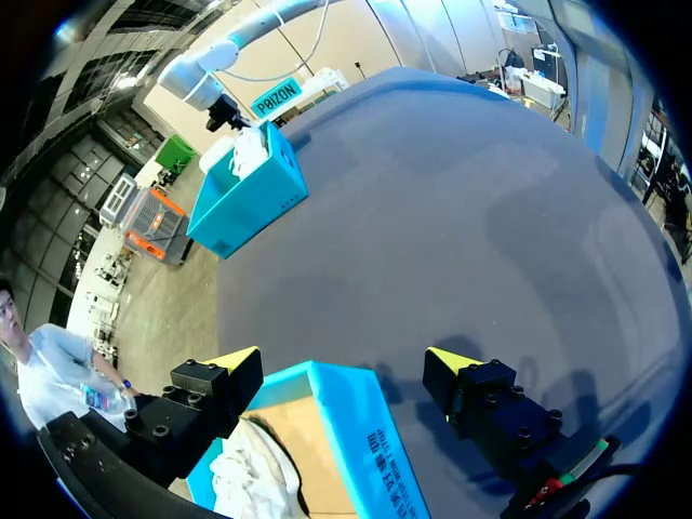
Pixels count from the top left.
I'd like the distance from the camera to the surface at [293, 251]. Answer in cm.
It's about 46.1 cm away.

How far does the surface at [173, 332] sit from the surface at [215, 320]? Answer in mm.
Roughly 1005 mm in a straight line.

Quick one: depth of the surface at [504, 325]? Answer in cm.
22.9 cm or so.

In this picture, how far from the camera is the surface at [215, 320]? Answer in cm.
Its depth is about 174.9 cm.

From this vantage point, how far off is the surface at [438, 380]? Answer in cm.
I'd say 9.0 cm.

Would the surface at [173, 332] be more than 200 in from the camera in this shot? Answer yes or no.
no

